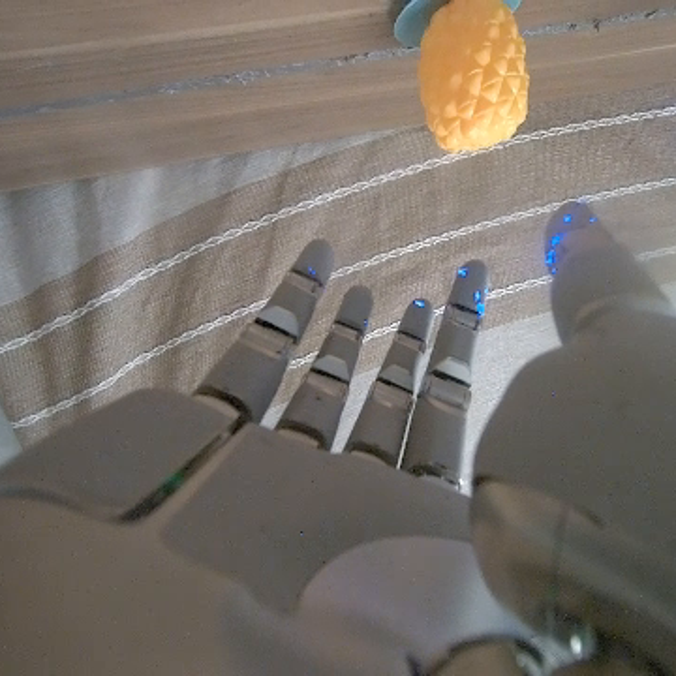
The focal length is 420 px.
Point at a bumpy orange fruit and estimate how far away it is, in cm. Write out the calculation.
Location: (470, 85)
Edge pixels: (417, 76), (528, 76)
Apparent size = 528 - 417 = 111 px
Real size ≈ 8.1 cm
Distance from the camera = focal length × real size / apparent size = 420 × 8.1 / 111 = 30.6 cm
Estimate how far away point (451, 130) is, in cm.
32.0
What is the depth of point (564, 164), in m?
0.673
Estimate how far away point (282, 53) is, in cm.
34.3
